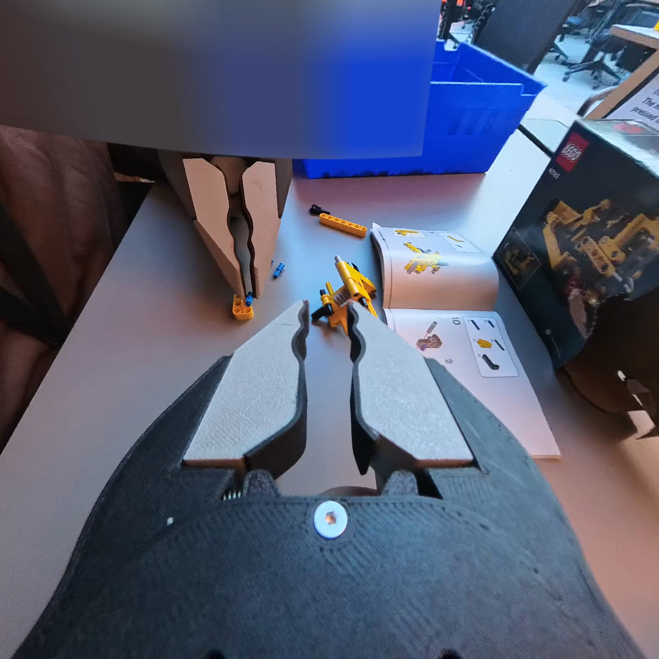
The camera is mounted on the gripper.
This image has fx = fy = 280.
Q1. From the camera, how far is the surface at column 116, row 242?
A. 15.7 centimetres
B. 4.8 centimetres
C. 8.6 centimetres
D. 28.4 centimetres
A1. D. 28.4 centimetres

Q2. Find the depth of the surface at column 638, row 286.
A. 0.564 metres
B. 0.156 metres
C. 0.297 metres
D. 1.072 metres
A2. B. 0.156 metres

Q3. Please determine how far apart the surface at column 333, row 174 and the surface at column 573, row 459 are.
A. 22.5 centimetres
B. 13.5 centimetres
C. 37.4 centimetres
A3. C. 37.4 centimetres

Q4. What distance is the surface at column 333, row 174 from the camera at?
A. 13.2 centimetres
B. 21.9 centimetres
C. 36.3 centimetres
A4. C. 36.3 centimetres

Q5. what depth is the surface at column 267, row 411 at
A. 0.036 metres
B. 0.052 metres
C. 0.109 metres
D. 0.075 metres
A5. D. 0.075 metres

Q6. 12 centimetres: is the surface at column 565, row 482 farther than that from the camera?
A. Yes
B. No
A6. A. Yes

